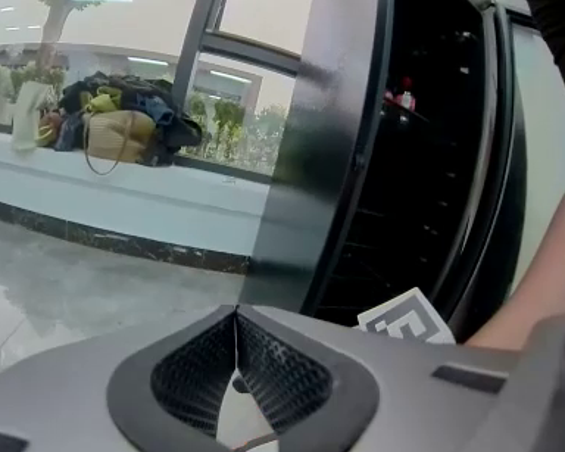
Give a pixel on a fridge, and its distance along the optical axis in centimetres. (409, 167), 56.1 cm
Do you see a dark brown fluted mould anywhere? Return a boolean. False
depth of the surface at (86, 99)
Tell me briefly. Close to 62.6 cm.
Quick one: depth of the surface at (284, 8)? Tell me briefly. Roughly 92.9 cm from the viewpoint.
